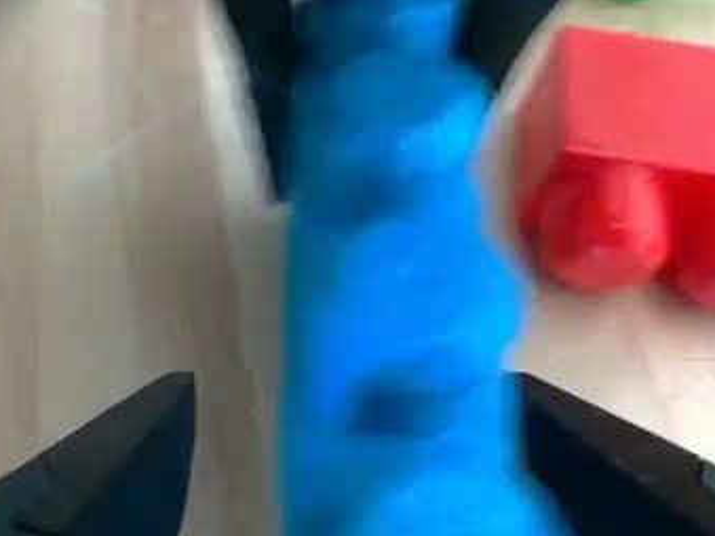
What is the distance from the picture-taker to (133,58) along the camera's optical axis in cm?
19.5

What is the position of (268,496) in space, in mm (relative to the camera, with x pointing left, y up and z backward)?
(19, -49, -144)

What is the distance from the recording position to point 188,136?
184 mm

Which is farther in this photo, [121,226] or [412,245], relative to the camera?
[121,226]

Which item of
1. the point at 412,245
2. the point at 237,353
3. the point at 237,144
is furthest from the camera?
the point at 237,144

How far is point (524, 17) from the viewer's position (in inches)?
4.54

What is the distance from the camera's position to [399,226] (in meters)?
0.095

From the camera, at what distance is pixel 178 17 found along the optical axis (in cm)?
20.4

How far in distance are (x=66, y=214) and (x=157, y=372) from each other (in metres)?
0.050

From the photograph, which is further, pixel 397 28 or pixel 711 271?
pixel 711 271

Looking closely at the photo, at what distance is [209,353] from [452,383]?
0.084 metres

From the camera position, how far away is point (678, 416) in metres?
0.164

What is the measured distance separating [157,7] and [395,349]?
16.3 centimetres

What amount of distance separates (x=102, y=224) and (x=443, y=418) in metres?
0.116

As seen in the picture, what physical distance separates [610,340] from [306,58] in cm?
10.3

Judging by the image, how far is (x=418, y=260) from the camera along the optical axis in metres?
0.092

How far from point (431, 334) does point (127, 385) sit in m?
0.090

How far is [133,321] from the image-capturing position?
158 mm

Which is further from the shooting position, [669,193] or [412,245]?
[669,193]

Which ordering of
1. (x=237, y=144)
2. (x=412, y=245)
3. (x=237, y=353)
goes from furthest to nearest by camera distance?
1. (x=237, y=144)
2. (x=237, y=353)
3. (x=412, y=245)

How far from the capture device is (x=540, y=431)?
0.303 feet

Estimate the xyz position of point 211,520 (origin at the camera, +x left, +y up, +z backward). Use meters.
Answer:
(0.031, -0.053, -0.140)

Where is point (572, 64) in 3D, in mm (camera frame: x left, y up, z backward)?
(-50, 48, -167)
